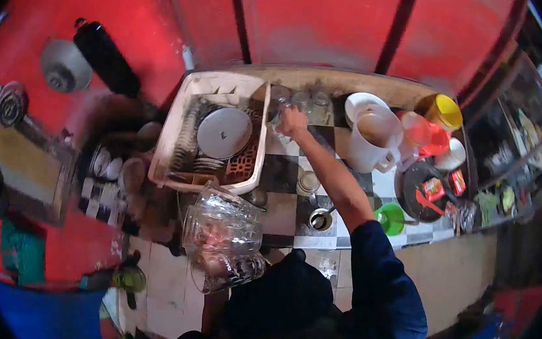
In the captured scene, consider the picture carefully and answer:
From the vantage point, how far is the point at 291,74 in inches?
28.04

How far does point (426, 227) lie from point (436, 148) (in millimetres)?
298

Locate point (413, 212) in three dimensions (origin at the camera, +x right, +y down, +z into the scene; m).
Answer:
(0.511, 0.157, 0.572)

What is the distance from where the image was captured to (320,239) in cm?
59.8

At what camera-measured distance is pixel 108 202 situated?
87.6 centimetres

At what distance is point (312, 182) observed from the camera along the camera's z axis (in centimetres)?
64.6

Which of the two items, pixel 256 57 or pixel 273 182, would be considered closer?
pixel 273 182

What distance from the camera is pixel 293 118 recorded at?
0.535 m

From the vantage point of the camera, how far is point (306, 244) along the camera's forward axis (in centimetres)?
60.4

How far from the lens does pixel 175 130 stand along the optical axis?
639 mm

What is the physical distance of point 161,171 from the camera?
0.569 meters

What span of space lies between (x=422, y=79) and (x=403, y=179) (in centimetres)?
50.5

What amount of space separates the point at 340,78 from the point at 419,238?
2.235 feet

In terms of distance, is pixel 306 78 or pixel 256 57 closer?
pixel 306 78

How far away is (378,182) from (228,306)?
635mm

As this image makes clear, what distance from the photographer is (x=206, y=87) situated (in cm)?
74.1

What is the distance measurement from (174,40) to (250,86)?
35.0 cm

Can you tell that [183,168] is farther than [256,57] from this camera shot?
No

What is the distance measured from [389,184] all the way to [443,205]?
265mm

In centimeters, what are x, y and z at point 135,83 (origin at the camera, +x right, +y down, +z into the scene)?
(-64.5, -40.0, 72.3)

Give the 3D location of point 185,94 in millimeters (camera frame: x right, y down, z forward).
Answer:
(-325, -284, 672)
